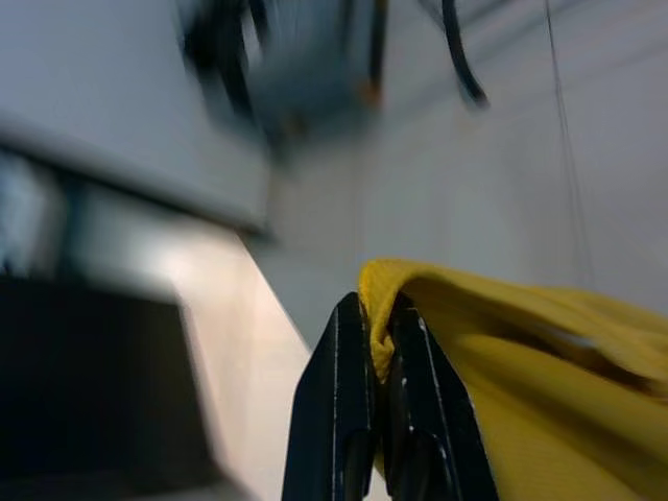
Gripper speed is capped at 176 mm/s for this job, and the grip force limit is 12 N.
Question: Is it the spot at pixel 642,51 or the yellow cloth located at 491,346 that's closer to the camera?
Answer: yellow cloth located at 491,346

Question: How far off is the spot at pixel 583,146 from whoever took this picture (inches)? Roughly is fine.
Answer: 32

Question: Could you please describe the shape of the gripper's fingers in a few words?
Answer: Long, tapering to narrow tips

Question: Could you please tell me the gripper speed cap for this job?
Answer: 176 mm/s

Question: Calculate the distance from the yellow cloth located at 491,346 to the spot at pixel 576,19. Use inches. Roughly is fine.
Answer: 39

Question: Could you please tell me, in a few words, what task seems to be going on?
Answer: Picking up a yellow cloth

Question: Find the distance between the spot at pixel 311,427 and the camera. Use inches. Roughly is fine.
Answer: 3

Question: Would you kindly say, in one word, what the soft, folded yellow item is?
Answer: Cloth

